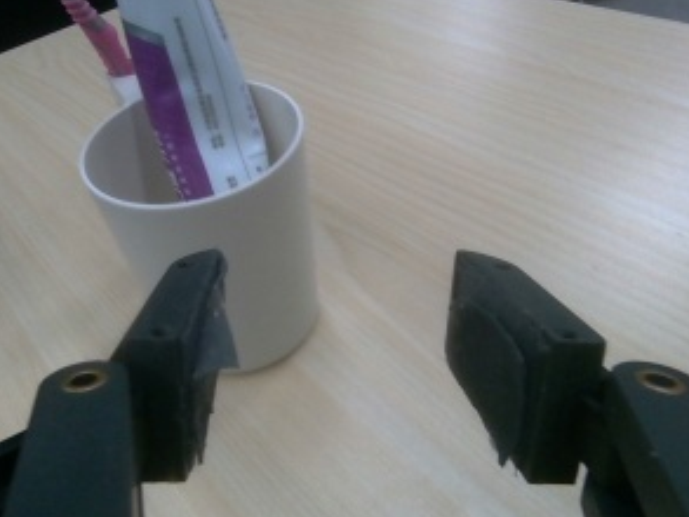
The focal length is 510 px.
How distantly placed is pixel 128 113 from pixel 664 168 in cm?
27.9

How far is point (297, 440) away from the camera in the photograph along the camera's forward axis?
0.20 m

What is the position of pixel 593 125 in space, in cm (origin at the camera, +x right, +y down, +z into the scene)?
(15.1, -8.2, 32.8)

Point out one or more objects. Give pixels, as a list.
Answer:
- white cup [205, 240]

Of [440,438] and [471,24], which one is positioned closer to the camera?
[440,438]

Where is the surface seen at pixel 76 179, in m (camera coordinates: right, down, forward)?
(-0.177, -0.052, 0.320)

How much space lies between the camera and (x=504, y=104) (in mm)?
351

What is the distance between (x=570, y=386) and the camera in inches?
2.91

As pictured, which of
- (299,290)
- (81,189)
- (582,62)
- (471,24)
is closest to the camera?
(299,290)

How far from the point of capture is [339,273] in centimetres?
25.3

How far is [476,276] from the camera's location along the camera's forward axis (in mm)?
94

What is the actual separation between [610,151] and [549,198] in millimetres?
59

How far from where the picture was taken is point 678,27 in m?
0.41

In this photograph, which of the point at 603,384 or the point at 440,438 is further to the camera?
the point at 440,438

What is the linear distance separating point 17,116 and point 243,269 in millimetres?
336

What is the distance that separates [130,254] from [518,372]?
0.13 m

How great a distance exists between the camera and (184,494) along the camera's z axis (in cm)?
18.2

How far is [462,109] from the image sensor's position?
35.0 cm
